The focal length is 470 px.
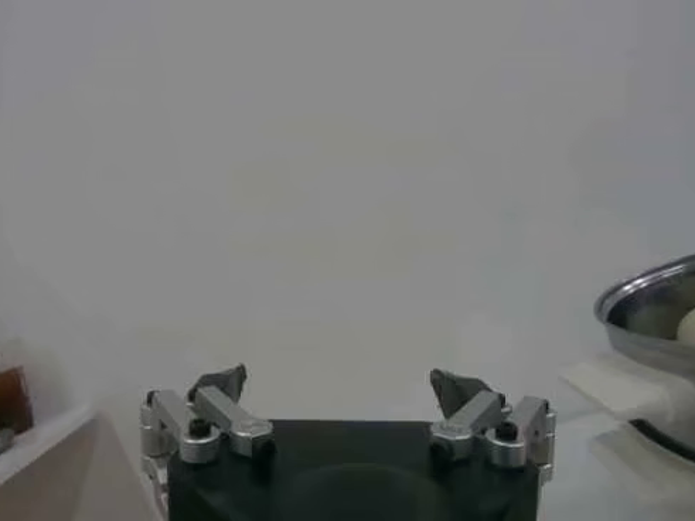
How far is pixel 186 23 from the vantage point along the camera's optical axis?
0.61 metres

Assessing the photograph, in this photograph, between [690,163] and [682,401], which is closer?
[682,401]

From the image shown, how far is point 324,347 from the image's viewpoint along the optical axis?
639 mm

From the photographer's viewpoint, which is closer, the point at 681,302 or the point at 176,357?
the point at 681,302

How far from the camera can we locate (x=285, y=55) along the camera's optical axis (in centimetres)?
61.4

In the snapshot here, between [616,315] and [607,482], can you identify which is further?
[607,482]

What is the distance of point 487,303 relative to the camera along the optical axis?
0.63 metres

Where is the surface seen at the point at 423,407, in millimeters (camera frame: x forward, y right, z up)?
(644, 104, -201)

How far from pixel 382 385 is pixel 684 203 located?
1.507 ft

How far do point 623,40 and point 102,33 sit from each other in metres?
0.69

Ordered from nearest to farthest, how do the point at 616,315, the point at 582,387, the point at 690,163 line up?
the point at 582,387, the point at 616,315, the point at 690,163

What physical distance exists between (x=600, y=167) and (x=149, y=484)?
765 mm

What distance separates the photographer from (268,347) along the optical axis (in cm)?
64.0

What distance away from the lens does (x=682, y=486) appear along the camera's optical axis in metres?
0.29

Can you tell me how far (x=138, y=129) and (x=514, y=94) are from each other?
50.4 cm

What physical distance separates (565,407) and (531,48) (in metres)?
0.47

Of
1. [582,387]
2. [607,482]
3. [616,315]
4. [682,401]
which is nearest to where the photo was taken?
[682,401]

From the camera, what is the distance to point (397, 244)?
2.064 feet

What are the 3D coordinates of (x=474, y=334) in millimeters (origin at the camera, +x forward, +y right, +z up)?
(637, 170, -100)

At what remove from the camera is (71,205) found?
0.63m

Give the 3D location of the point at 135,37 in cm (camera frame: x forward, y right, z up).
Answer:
(61.3, -28.9, 30.2)

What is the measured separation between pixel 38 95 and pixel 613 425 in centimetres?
87.3

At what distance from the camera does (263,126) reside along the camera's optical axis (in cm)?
61.9
